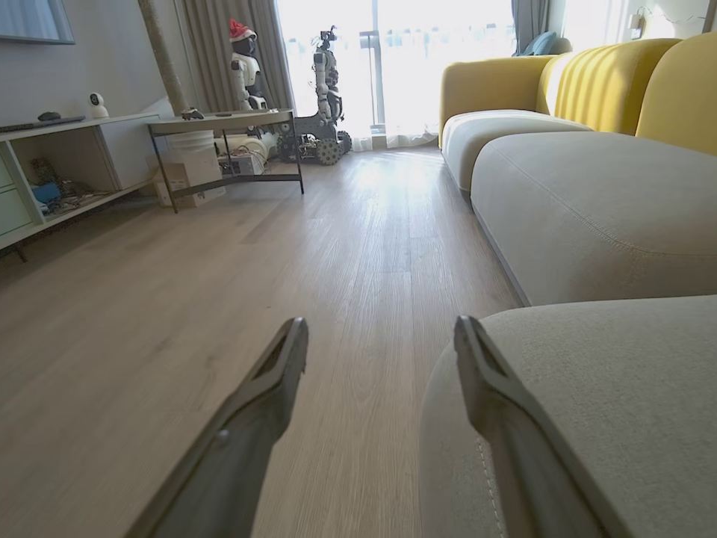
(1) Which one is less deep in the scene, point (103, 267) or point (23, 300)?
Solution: point (23, 300)
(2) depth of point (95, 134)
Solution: 1.94m
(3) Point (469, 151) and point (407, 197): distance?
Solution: 0.53m
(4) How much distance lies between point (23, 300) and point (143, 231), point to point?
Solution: 0.71m
